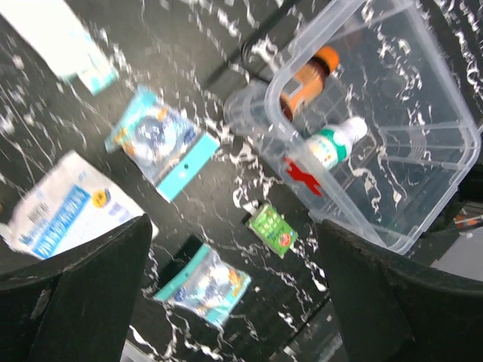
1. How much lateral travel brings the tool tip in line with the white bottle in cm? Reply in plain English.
Measured sideways from the fingers, the position of the white bottle is 10.7 cm right.
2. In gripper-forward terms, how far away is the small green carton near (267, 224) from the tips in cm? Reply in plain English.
The small green carton lies ahead of the gripper tips, along the gripper axis, by 10.5 cm.
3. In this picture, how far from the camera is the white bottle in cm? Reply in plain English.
The white bottle is at a depth of 33.1 cm.
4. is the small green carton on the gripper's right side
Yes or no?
yes
